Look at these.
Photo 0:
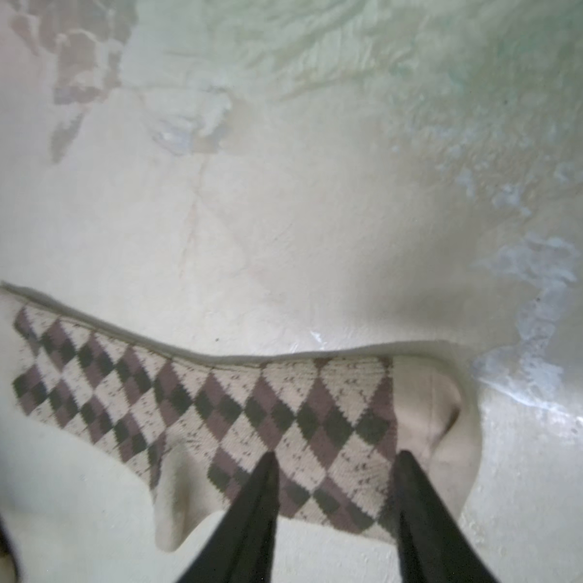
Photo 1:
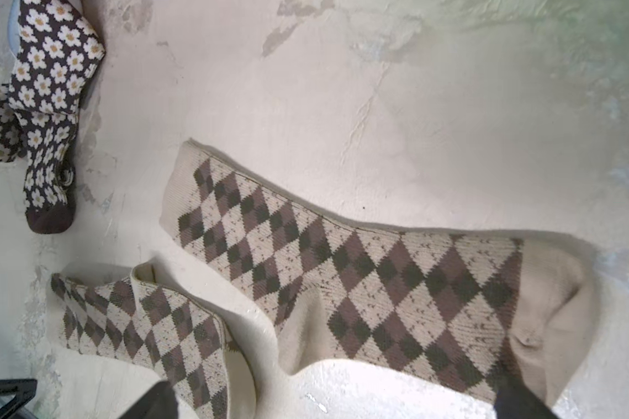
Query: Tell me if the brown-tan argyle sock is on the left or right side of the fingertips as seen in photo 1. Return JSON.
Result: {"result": "left"}
